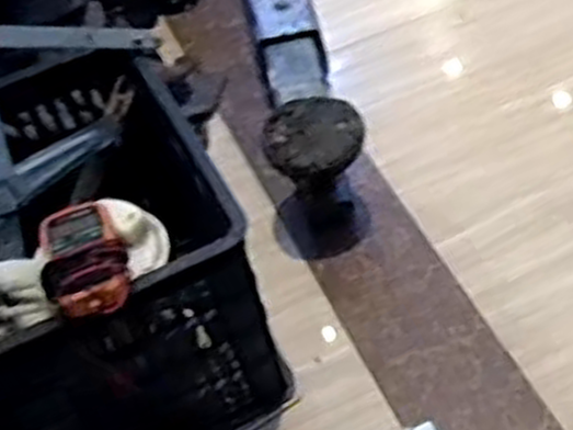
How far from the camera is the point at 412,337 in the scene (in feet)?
3.34

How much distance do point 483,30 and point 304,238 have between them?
1.739 feet

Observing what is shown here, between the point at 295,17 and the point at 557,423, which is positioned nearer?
the point at 557,423

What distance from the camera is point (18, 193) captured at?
3.172ft

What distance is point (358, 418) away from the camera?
966 millimetres

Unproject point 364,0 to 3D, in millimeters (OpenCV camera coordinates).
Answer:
(140, -374, 1577)

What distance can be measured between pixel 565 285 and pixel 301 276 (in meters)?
0.33

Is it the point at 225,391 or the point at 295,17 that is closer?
the point at 225,391

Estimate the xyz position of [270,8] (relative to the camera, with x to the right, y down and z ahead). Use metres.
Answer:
(-0.019, -0.299, 1.332)

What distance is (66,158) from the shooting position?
1007 mm

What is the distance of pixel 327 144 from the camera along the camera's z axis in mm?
1068

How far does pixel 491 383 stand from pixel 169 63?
777 millimetres

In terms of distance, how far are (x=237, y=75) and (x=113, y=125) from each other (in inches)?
16.68

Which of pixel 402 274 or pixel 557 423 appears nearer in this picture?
pixel 557 423

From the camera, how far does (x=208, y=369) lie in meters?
0.93

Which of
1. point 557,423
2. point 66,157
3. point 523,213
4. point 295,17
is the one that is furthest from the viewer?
point 295,17

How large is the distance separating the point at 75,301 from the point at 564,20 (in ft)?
3.25

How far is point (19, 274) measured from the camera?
2.961 ft

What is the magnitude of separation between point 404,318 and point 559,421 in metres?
0.23

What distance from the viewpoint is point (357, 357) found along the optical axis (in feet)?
3.33

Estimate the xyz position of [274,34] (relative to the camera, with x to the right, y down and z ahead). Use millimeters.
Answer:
(-13, -252, 1284)

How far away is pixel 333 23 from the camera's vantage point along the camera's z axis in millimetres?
1517

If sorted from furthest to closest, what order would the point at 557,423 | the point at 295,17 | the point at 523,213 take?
the point at 295,17, the point at 523,213, the point at 557,423
